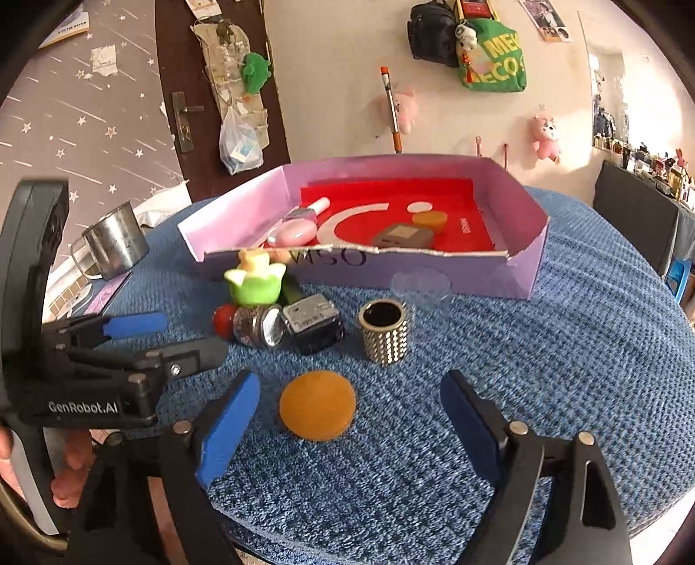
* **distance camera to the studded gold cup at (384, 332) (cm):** 13.6
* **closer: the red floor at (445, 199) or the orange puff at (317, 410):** orange puff
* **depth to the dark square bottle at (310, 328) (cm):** 15.8
